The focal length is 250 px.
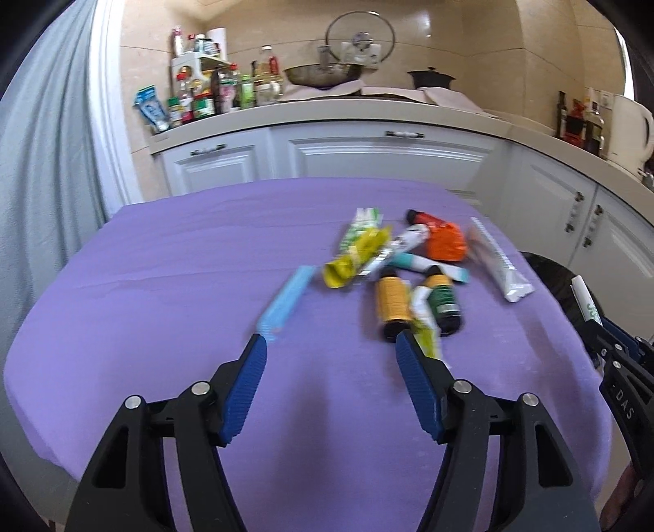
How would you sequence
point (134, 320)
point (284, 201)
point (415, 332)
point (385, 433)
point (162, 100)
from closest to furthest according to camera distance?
point (385, 433), point (415, 332), point (134, 320), point (284, 201), point (162, 100)

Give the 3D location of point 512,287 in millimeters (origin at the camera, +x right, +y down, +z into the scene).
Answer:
(175, 12, 194)

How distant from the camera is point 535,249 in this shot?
23.68 inches

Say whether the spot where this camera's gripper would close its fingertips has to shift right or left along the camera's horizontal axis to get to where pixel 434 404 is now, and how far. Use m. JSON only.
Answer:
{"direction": "right", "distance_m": 0.034}

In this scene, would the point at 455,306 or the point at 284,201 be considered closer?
the point at 455,306

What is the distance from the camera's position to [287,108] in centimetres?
57.6

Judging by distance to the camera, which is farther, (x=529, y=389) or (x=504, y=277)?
(x=504, y=277)

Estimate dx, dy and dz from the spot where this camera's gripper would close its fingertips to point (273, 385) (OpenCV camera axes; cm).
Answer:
(-3.8, 3.9, 2.3)

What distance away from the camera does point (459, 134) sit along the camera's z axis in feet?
2.043

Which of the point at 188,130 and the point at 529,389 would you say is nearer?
the point at 529,389

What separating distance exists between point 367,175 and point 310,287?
1.986 feet

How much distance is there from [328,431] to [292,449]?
0.024 metres

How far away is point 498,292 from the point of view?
209 mm

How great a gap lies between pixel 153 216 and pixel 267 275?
348mm

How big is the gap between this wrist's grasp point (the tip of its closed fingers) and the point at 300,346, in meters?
0.055

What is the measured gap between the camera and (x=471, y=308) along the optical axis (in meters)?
0.196

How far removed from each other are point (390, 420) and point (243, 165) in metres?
0.756

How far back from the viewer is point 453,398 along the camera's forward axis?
0.069 m

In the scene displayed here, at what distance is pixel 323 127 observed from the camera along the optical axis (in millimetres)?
628

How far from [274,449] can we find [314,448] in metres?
0.024

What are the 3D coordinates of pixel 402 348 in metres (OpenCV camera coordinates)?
(0.033, 0.033, 0.108)

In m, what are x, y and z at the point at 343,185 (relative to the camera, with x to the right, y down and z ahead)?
(0.024, -0.165, 0.439)

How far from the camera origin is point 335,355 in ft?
0.561

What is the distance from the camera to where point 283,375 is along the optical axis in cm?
15.9

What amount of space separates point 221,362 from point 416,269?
193mm

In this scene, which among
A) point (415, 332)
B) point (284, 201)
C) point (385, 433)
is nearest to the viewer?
point (385, 433)

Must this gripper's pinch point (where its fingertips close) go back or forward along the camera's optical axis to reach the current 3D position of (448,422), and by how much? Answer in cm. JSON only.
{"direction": "back", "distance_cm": 6.9}
